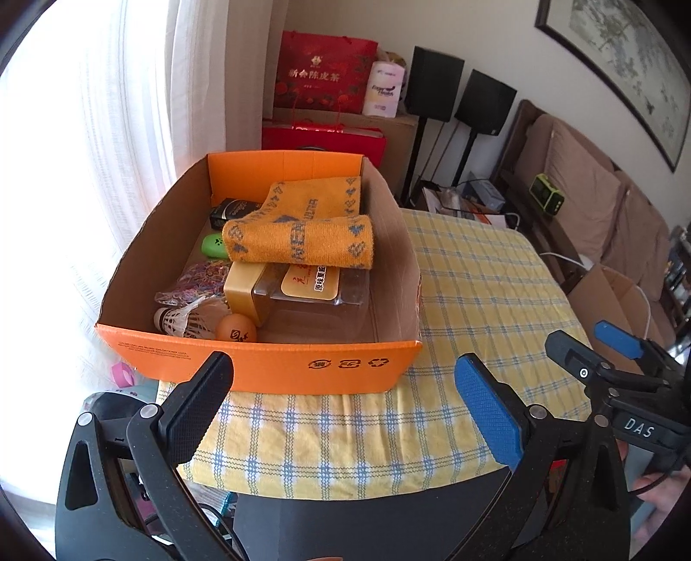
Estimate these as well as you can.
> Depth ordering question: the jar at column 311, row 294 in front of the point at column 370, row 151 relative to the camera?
Yes.
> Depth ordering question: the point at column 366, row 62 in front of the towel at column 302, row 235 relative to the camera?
No.
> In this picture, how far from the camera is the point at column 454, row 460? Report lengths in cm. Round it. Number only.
19
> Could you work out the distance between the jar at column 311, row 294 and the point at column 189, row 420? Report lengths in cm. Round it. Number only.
16
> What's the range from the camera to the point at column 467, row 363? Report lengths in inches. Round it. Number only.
4
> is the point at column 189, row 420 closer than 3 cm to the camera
No.
